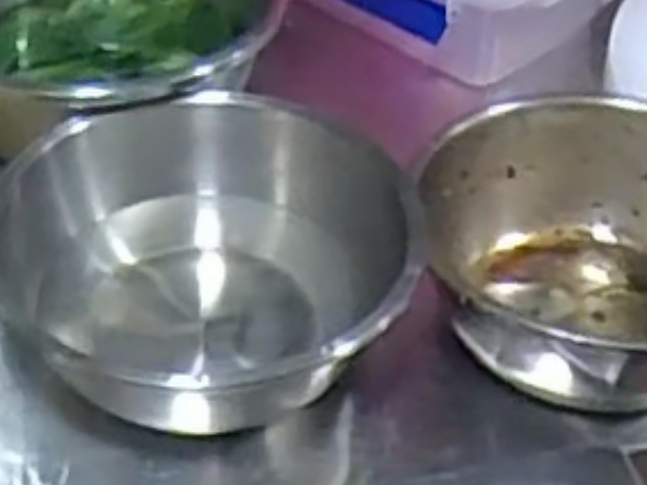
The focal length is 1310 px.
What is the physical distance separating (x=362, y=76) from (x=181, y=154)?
9.07 inches

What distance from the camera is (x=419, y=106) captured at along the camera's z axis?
1013 mm

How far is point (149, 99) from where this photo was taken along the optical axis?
773 millimetres

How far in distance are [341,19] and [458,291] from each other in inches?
14.22

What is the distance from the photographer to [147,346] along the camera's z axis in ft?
2.463

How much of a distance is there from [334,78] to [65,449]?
15.77 inches

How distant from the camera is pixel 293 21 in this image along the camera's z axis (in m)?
0.974

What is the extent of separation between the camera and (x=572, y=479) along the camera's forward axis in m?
0.687

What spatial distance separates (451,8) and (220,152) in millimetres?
215

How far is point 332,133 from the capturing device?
0.778m

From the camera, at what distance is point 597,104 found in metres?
0.817

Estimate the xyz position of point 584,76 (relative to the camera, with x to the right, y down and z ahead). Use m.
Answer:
(0.195, -0.127, 1.030)

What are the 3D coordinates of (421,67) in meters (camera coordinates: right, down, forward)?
(0.071, -0.129, 0.976)

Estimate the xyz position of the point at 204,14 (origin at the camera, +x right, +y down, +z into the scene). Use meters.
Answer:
(-0.088, -0.170, 0.968)

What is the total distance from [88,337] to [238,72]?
0.190 metres

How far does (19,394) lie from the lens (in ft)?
2.367

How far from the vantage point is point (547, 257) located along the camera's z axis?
82.8 centimetres

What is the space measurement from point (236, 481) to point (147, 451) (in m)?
0.054
